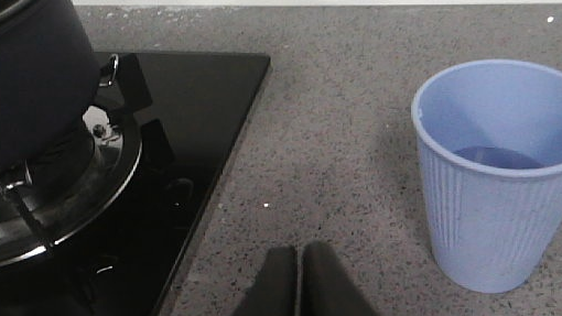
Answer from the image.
| gripper advance to level with the pale blue ribbed cup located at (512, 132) | 16.7 centimeters |
| the pale blue ribbed cup L-R distance from jaws | right by 11.1 centimeters |
